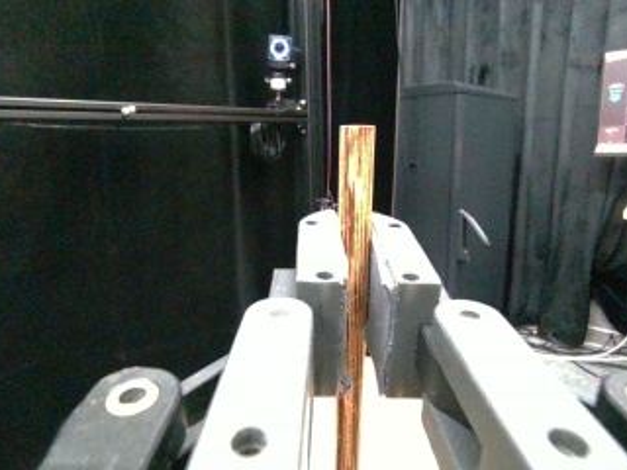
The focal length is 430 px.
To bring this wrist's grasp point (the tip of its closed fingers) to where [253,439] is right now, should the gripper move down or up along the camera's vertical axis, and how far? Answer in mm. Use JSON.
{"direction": "down", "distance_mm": 17}

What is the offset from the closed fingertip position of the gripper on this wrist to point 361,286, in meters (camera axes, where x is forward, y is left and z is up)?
(-0.017, -0.002, -0.005)

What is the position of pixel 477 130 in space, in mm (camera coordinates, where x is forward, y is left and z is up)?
(1533, -591, 378)

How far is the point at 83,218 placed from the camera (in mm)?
1078

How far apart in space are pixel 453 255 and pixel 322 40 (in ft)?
2.862

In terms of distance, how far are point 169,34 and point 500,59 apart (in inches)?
57.59

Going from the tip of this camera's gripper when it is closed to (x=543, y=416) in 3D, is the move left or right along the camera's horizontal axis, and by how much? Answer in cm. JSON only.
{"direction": "right", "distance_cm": 1.9}

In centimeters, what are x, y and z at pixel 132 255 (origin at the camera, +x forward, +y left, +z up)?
(118.5, 50.4, -5.8)

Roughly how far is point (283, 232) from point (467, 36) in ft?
4.290

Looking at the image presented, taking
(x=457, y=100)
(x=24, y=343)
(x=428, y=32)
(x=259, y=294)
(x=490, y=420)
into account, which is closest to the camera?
(x=490, y=420)

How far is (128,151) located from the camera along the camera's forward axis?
1133 mm

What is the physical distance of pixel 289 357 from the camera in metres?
0.061

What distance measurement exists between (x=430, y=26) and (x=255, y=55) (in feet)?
3.792

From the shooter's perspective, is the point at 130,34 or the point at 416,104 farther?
the point at 416,104

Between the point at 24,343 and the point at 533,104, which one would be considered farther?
the point at 533,104

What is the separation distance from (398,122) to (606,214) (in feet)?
3.390

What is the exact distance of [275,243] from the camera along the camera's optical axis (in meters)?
1.558

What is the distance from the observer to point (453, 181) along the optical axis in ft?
4.827

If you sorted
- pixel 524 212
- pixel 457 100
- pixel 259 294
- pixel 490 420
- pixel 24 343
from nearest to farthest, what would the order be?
pixel 490 420 → pixel 24 343 → pixel 457 100 → pixel 259 294 → pixel 524 212

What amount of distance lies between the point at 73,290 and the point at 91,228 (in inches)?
6.55

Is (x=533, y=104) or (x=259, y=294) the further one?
(x=533, y=104)

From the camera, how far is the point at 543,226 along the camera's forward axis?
191.8cm

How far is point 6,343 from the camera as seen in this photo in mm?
997

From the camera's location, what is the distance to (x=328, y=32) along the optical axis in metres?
1.405

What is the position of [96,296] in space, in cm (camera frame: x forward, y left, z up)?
(113.1, 57.6, -16.5)

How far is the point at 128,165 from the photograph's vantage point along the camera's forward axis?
3.740 ft

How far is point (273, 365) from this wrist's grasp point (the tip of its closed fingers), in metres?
0.056
